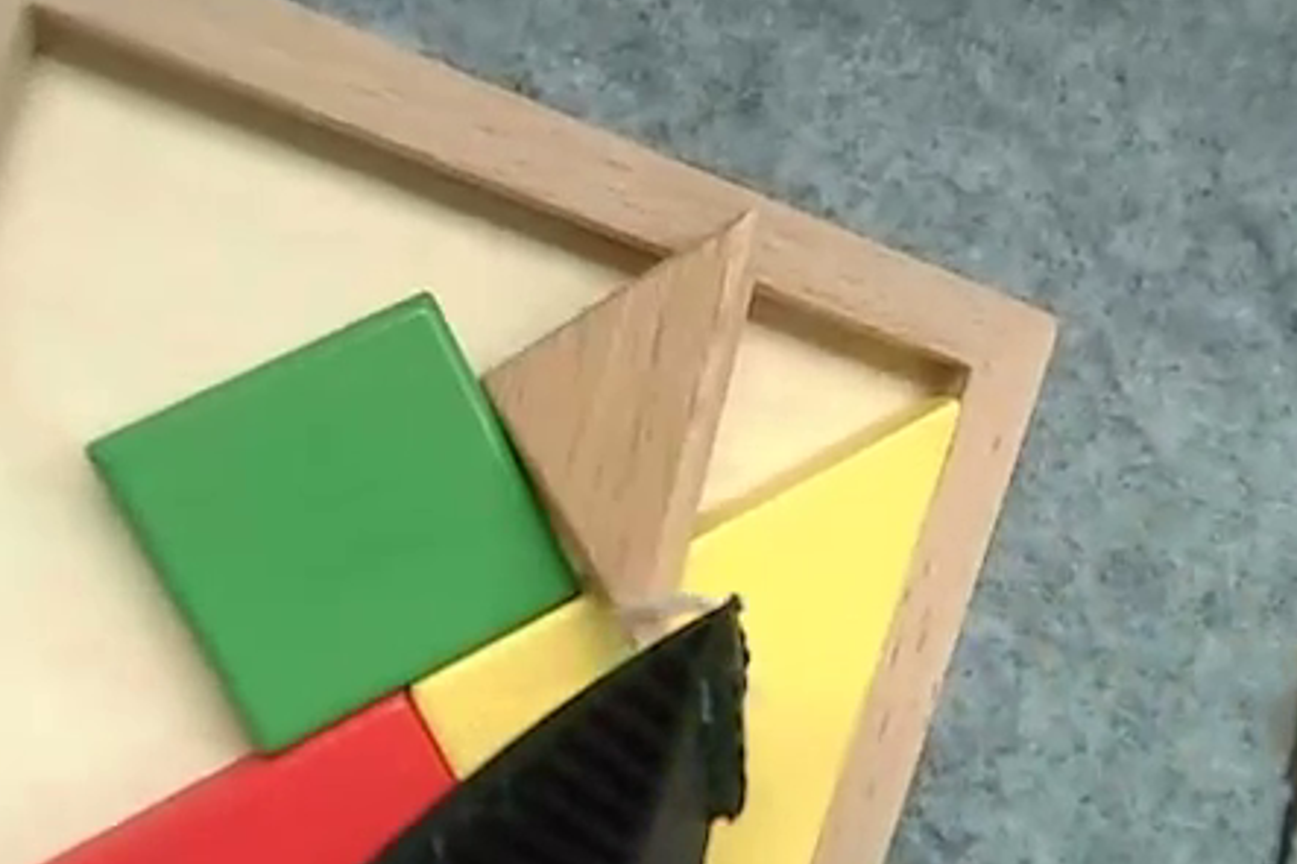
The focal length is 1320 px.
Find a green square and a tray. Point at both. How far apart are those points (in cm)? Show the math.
Green square: at (338, 516), depth ~ 13.1 cm
Tray: at (326, 77), depth ~ 13.1 cm
Difference across the image ~ 4.3 cm
Depth difference = 13.1 - 13.1 = 0.0 cm
Straight-line distance = sqrt(difference across the image**2 + depth difference**2) = sqrt(4.3**2 + 0.0**2) = 4.3 cm
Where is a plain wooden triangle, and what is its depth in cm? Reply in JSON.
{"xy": [630, 408], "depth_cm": 13.1}
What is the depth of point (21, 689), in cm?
13.1
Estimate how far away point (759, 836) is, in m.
0.150
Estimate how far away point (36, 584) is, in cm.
13.1
